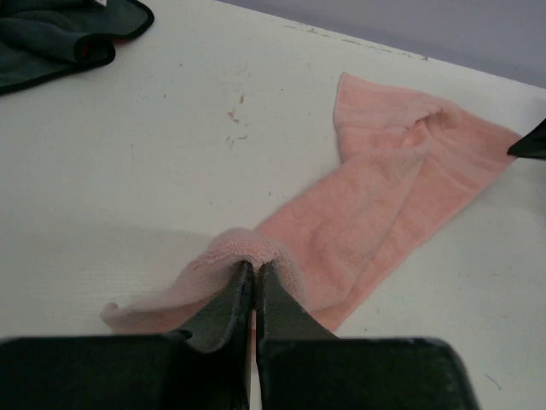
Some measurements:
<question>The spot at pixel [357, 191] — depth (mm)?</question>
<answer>About 427 millimeters.</answer>
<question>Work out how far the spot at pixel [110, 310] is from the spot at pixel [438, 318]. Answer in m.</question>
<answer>About 0.39 meters.</answer>
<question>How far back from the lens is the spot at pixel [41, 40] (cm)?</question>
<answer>About 41 centimeters.</answer>
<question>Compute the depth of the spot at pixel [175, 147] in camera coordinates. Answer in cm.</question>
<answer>About 43 centimeters.</answer>
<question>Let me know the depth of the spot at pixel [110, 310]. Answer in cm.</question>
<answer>About 33 centimeters.</answer>
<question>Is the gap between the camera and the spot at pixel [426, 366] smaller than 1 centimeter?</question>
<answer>No.</answer>
